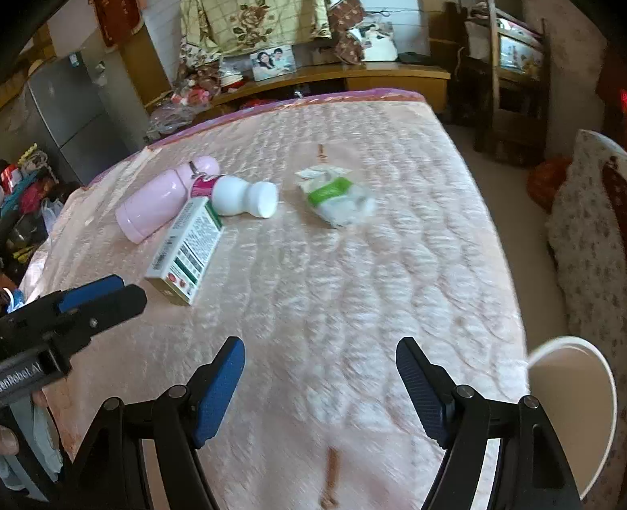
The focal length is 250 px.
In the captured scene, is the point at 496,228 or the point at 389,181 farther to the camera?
the point at 496,228

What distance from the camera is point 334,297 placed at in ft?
0.628

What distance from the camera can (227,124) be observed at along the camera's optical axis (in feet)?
1.829

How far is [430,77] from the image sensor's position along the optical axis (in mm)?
906

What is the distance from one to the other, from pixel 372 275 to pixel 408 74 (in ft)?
4.111

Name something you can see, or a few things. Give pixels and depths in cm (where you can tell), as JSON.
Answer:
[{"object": "chair", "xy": [511, 91]}, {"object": "box", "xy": [185, 253], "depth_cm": 21.0}]

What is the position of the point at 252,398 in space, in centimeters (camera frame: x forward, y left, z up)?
(15.2, 4.4, -10.1)

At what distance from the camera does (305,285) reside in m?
0.204

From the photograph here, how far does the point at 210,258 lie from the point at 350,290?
0.151 metres

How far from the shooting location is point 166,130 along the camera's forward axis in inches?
45.39

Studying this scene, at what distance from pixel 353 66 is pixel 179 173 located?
4.108 ft

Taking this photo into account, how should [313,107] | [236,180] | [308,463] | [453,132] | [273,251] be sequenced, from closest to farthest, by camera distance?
[308,463], [273,251], [236,180], [313,107], [453,132]

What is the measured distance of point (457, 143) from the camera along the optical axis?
3.595ft

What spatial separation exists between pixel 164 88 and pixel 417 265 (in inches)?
77.49

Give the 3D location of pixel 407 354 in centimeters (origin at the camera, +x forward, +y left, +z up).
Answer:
(9.3, -4.0, -4.1)

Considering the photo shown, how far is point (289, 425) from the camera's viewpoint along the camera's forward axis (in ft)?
0.445

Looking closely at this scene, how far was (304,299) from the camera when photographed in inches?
7.69
